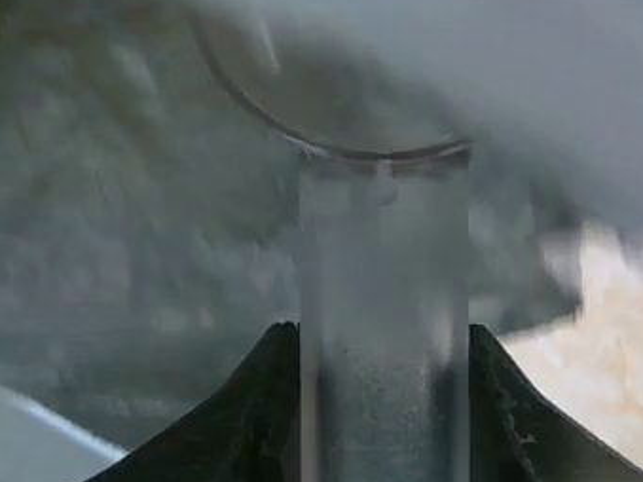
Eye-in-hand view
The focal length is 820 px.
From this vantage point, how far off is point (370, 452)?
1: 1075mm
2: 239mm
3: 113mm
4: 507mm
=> 3
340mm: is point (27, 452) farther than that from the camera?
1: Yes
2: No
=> 1
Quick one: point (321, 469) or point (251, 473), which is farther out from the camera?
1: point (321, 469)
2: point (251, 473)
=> 1
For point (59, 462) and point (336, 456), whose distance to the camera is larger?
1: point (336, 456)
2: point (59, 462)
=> 2
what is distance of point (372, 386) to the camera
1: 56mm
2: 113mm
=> 2
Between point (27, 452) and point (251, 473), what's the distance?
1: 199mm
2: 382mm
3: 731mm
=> 2
